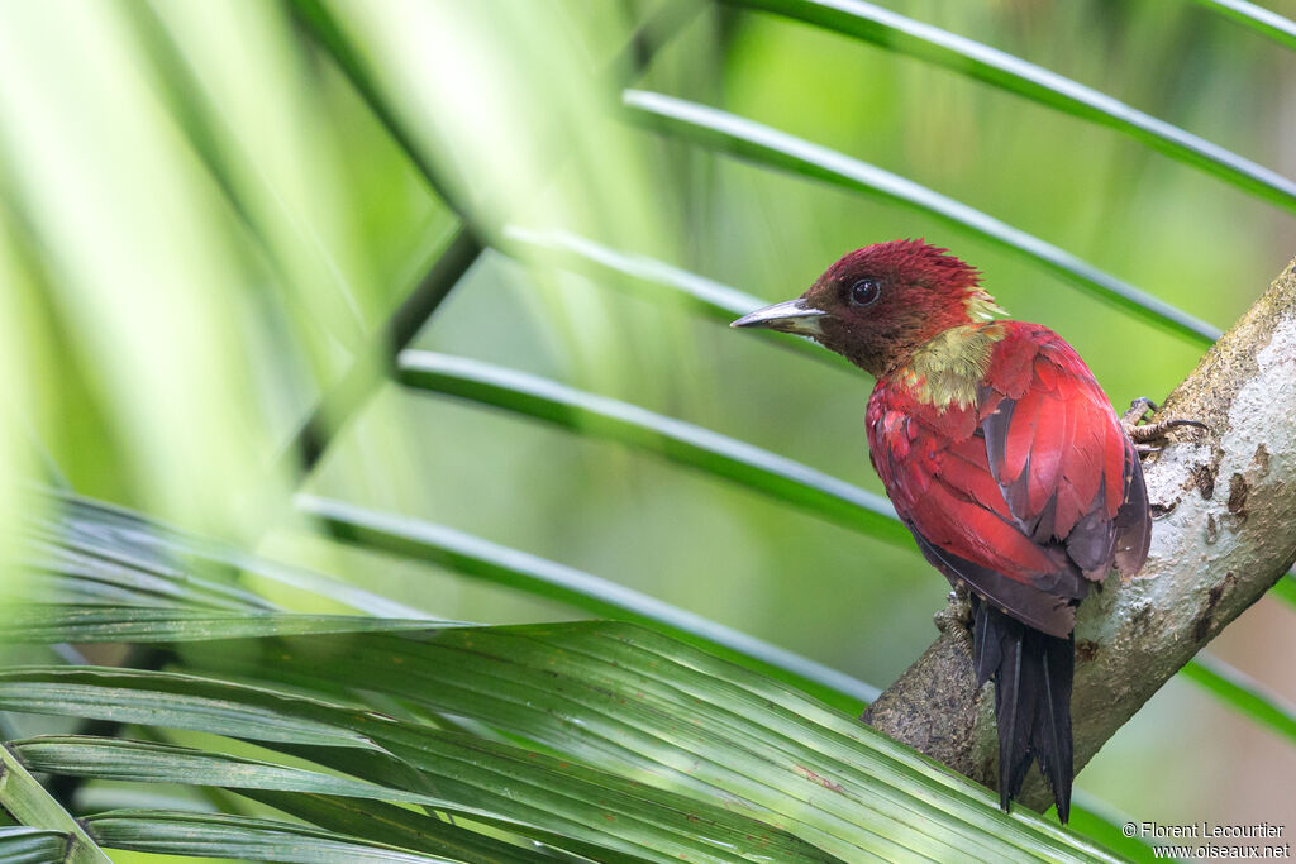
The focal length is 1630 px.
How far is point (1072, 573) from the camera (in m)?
0.45
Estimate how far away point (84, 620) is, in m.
0.38
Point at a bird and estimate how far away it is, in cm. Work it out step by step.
Position in the image: (990, 473)
Opposite edges: (897, 239), (1068, 815)
Apparent span = √((1068 − 897)² + (815 − 239)²) = 601 px
Actual span ≈ 18.3 cm
Distance from the camera = focal length × actual span ÷ apparent span = 1630 × 18.3 ÷ 601 = 49.6 cm
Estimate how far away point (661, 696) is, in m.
0.37
